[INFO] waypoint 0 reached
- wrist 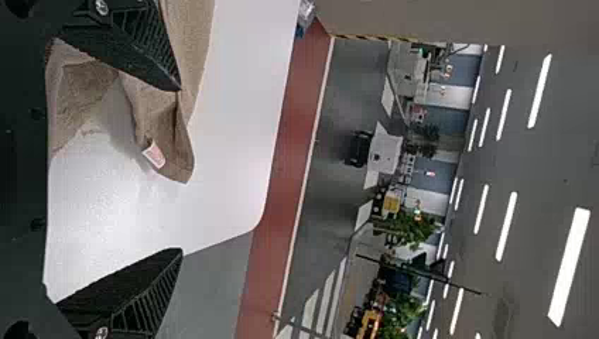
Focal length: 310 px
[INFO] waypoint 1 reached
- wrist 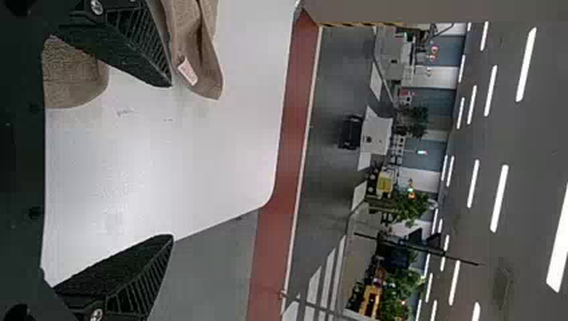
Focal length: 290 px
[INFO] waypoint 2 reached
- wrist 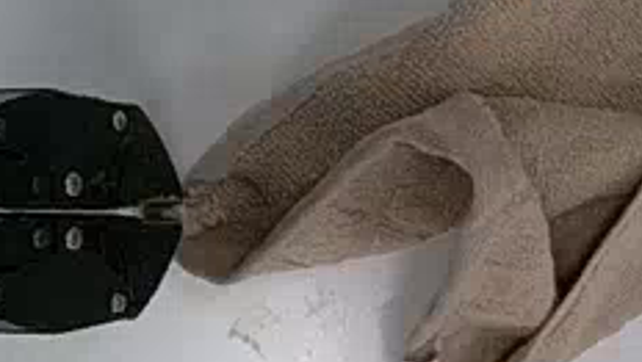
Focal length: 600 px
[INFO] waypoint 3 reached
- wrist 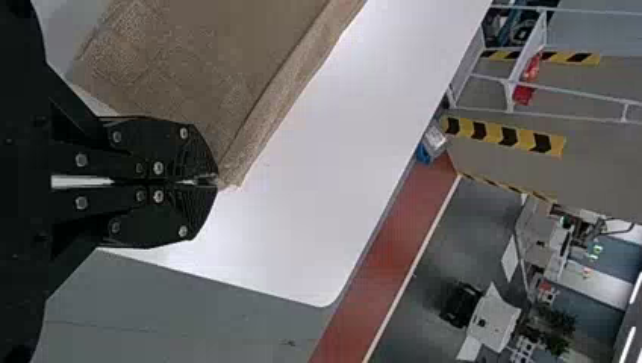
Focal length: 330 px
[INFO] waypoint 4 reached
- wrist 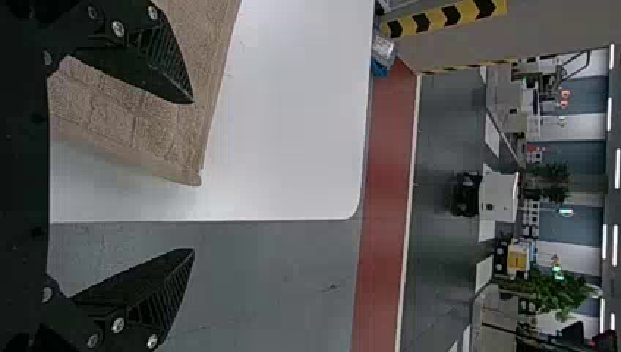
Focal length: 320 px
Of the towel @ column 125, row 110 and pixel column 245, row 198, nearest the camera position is the towel @ column 125, row 110.
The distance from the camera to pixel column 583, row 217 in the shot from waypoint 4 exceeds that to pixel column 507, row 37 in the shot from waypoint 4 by eight hundred ninety-eight centimetres.
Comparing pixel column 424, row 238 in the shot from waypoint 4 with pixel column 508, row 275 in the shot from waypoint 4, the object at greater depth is pixel column 508, row 275 in the shot from waypoint 4.
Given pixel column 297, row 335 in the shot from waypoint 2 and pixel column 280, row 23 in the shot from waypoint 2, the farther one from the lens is pixel column 297, row 335 in the shot from waypoint 2.
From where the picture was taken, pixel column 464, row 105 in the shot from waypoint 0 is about one thousand two hundred fifty-three centimetres away.
